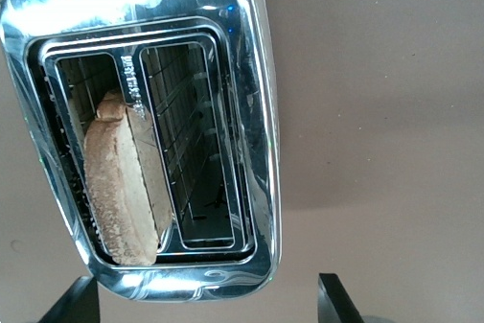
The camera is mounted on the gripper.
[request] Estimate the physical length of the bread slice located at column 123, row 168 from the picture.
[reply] 0.105 m.
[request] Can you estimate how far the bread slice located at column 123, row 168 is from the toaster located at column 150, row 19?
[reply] 0.081 m.
